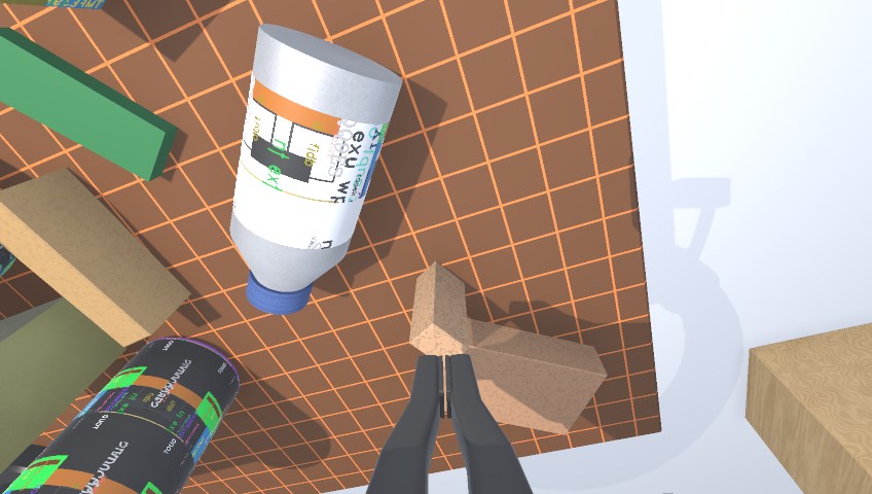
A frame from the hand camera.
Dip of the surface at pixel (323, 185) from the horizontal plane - 27 deg
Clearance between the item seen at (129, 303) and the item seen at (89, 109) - 2.3 centimeters
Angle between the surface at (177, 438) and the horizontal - 90 deg
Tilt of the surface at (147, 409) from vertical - 0 deg
